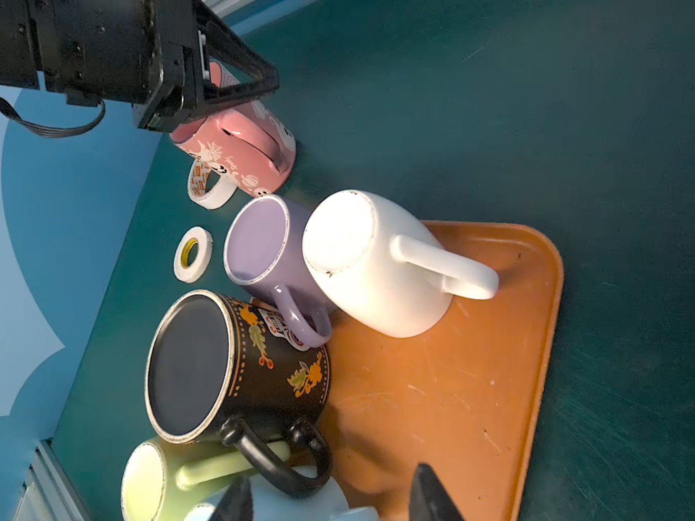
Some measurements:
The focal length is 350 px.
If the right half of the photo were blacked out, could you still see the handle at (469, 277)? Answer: No.
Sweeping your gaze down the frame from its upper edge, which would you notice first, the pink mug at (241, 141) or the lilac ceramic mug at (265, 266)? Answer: The pink mug.
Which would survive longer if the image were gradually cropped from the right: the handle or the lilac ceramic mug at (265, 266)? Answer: The lilac ceramic mug.
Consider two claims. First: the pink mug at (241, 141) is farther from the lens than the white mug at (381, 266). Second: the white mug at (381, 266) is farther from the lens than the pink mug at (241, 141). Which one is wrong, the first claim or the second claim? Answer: The second claim.
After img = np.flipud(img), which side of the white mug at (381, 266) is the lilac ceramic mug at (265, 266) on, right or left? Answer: Left.
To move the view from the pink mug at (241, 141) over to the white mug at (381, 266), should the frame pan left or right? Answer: Right.
